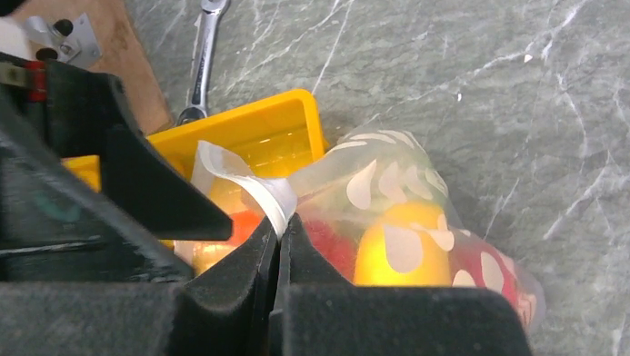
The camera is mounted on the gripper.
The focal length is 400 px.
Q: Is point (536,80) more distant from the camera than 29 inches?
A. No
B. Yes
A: A. No
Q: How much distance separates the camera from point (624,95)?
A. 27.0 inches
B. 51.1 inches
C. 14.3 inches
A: C. 14.3 inches
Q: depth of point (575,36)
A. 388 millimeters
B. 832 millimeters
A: A. 388 millimeters
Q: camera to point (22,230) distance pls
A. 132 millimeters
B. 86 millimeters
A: A. 132 millimeters
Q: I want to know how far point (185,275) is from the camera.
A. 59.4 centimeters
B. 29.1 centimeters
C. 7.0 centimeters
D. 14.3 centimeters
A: D. 14.3 centimeters
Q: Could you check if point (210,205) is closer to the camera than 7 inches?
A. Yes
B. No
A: B. No
